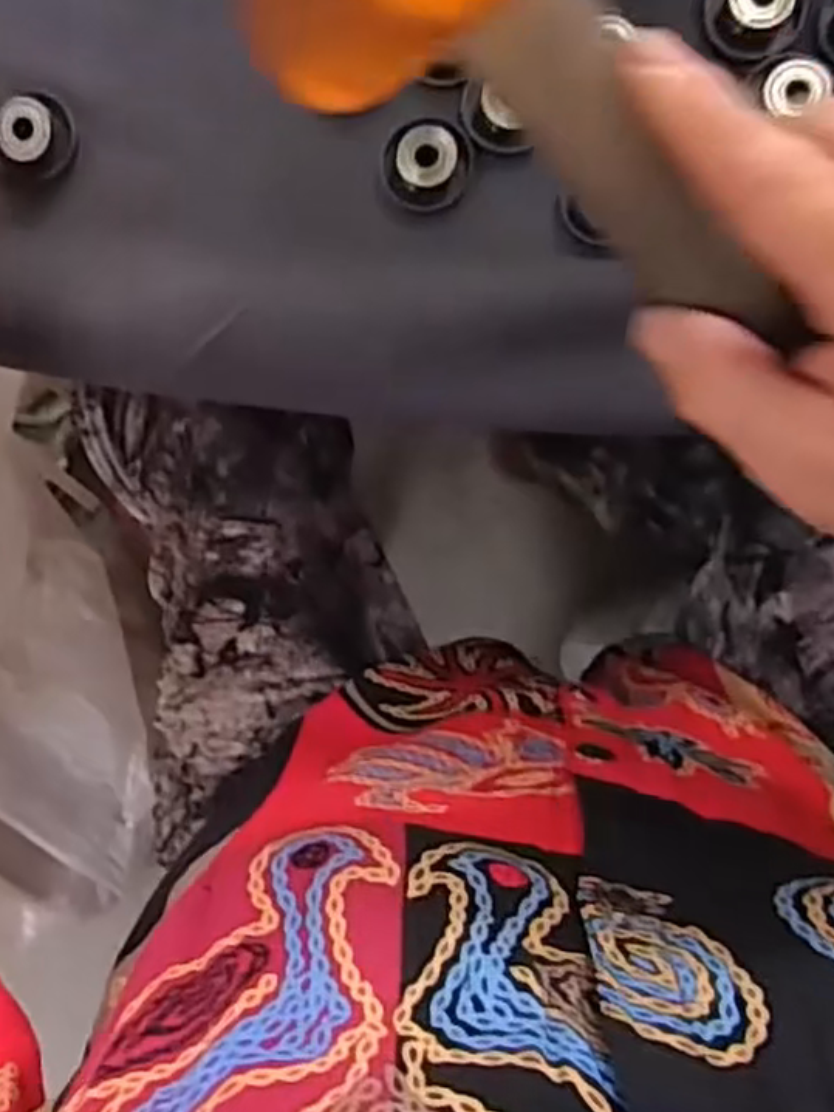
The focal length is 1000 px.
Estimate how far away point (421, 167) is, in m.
0.355
